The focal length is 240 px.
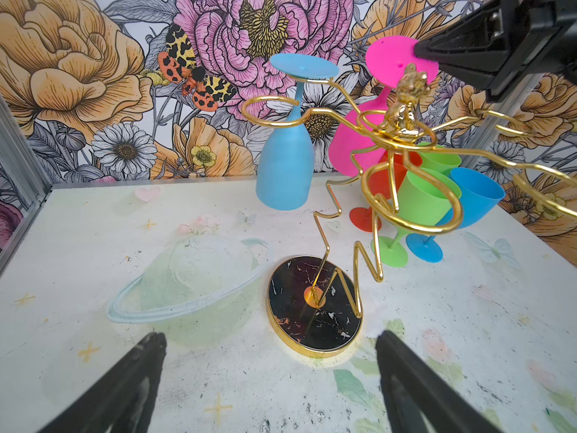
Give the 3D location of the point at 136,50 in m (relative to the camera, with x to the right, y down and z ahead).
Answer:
(-0.275, -0.281, 0.412)

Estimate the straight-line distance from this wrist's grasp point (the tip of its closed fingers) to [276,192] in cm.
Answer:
24.4

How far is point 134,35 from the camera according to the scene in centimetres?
39.8

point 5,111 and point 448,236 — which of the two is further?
point 448,236

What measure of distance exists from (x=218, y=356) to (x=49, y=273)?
0.300m

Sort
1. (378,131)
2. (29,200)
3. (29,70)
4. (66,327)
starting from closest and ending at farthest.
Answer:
(378,131) → (66,327) → (29,70) → (29,200)

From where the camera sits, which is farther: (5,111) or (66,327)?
(5,111)

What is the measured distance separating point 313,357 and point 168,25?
1.834 feet

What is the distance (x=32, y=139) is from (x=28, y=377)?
0.423m

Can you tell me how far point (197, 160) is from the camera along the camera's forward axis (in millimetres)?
585

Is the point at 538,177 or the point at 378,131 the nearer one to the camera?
the point at 378,131

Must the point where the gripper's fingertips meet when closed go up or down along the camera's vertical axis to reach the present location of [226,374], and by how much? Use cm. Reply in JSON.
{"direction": "down", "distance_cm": 14.6}

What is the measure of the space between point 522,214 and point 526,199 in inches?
1.62

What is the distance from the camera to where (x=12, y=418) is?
0.252 meters

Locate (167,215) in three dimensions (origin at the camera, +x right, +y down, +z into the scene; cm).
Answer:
(-25.2, -0.2, 48.7)

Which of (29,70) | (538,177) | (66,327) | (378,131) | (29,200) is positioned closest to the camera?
(378,131)

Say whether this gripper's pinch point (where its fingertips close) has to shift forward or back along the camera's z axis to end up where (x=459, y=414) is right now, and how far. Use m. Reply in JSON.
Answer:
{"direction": "back", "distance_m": 0.029}

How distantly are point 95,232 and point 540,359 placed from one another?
777 millimetres

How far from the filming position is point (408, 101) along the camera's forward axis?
19.3 cm

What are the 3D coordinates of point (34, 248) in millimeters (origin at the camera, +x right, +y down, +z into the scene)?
(-434, 52, 385)

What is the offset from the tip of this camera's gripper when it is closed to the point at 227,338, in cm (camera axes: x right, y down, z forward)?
(-8.3, 11.6, 25.6)

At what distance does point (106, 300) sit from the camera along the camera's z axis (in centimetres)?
35.3

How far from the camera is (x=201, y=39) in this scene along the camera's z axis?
1.417 feet

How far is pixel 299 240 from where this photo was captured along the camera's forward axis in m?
0.505

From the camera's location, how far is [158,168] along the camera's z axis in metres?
0.570

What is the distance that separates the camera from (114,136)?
0.493 m

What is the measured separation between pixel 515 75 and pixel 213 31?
1.464ft
